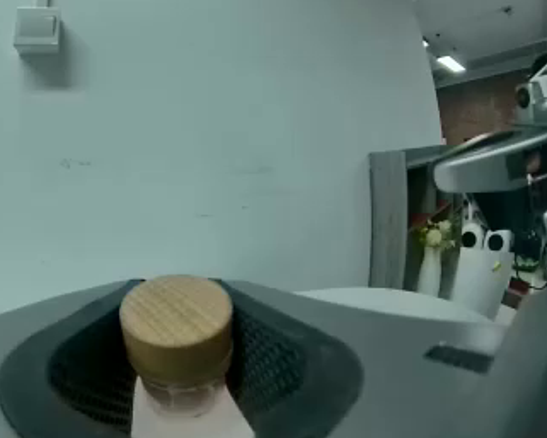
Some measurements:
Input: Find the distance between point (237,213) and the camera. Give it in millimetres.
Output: 603 mm from the camera.
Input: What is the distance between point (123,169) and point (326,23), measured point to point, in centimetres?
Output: roughly 83.3 cm
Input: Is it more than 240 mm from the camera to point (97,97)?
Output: yes
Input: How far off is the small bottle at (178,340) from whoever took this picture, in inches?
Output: 2.8 in from the camera.
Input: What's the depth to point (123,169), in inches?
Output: It's roughly 16.3 in from the lens.
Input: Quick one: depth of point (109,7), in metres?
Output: 0.329 m from the camera.
